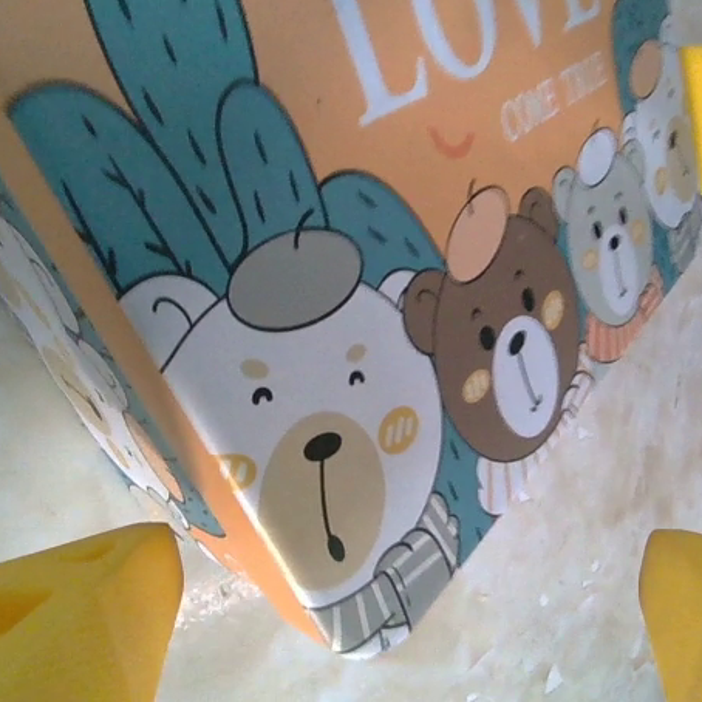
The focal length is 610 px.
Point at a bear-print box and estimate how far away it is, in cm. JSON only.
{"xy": [328, 226], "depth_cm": 8.9}
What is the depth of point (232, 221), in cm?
7.9
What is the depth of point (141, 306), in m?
0.072
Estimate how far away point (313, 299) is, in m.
0.088
